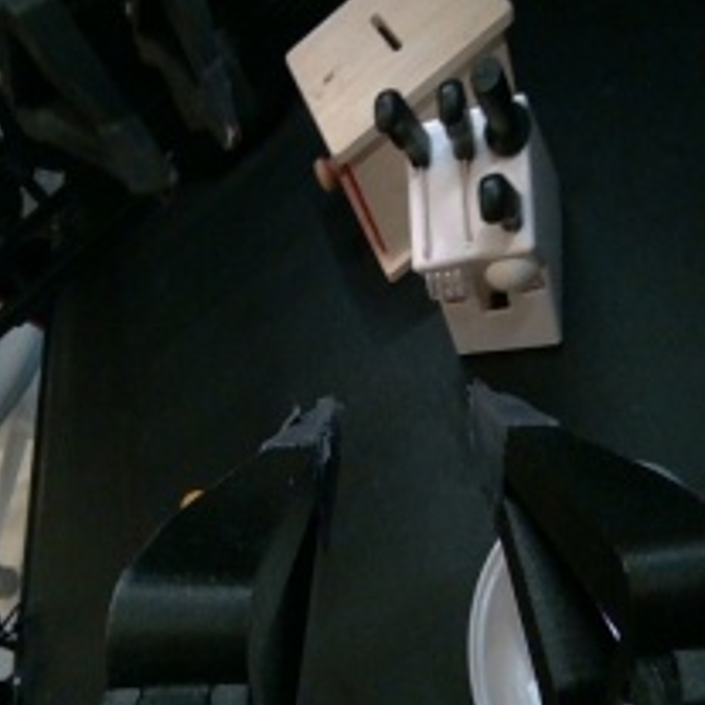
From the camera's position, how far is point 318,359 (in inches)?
17.94

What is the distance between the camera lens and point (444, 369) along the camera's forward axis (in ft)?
1.296

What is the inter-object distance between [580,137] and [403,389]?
22.3 cm

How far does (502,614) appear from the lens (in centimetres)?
25.1

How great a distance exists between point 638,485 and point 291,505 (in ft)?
0.194

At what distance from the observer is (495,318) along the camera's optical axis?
34.8cm

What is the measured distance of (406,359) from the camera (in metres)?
0.415

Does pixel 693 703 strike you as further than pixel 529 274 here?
No

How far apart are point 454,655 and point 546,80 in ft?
1.292

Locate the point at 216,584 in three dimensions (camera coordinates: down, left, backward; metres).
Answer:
(0.024, 0.019, -0.075)

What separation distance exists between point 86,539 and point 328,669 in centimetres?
26.4

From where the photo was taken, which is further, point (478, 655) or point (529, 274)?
point (529, 274)

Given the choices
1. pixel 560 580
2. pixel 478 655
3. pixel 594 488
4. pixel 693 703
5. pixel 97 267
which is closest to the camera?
pixel 693 703

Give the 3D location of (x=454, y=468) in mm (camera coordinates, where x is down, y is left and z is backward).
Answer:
(58, -69, -355)

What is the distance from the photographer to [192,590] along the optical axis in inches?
2.91

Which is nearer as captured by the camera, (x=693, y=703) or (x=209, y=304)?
(x=693, y=703)

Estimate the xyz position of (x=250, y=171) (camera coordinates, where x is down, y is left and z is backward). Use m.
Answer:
(-0.160, 0.121, -0.641)

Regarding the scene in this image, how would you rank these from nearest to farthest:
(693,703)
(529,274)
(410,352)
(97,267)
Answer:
(693,703) < (529,274) < (410,352) < (97,267)

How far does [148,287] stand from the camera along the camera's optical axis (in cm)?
62.1

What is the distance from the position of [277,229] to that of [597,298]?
1.071ft

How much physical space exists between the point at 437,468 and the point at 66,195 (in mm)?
672

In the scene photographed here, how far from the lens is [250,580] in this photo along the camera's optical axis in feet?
0.246

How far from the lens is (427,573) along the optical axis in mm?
331
